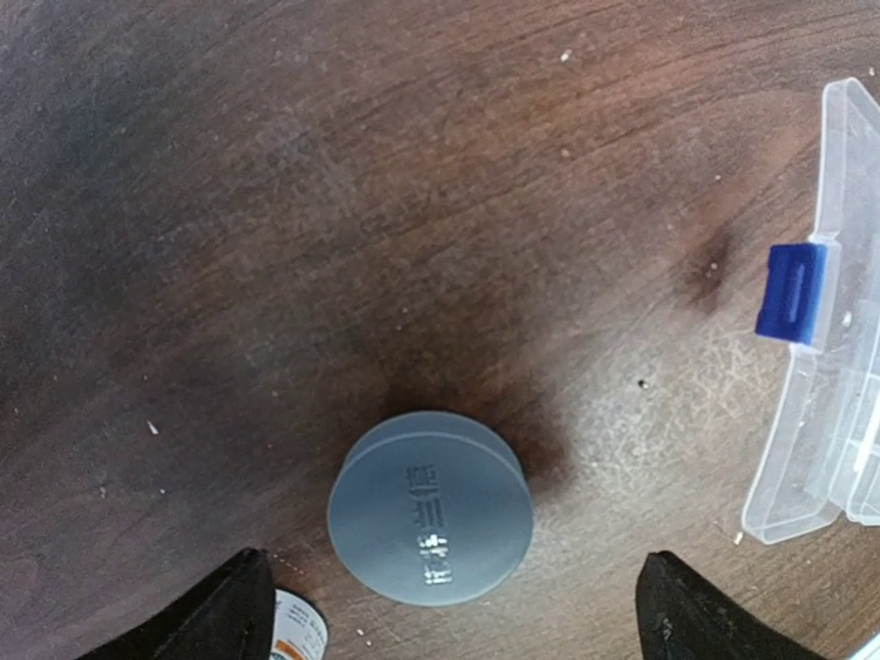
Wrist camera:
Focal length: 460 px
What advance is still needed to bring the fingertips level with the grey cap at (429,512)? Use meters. around 0.016 m
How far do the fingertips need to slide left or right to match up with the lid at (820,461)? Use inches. right 5.1 in
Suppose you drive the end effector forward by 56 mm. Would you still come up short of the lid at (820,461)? no
